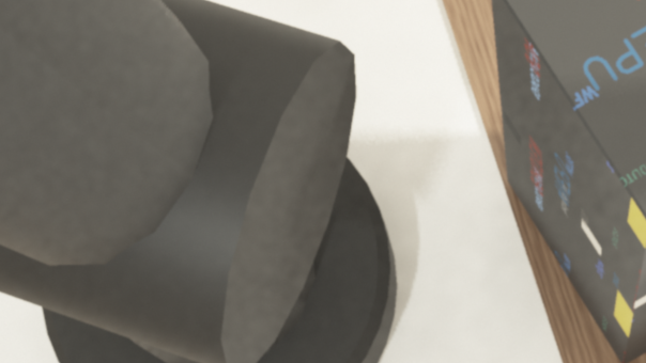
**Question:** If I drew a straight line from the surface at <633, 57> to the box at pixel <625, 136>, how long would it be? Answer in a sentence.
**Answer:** The distance of the surface at <633, 57> from the box at pixel <625, 136> is about 2.2 centimetres.

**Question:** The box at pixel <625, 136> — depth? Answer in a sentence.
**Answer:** Along the camera's viewing axis, the box at pixel <625, 136> is 44.3 centimetres out.

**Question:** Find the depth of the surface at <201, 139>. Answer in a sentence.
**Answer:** From where the picture was taken, the surface at <201, 139> is about 42.6 centimetres away.

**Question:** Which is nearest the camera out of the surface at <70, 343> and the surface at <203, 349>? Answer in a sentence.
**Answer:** Of the surface at <70, 343> and the surface at <203, 349>, nearest the camera position is the surface at <203, 349>.

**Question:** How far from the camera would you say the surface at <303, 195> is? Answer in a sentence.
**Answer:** From the viewpoint of this photo, the surface at <303, 195> is 47.7 centimetres away.

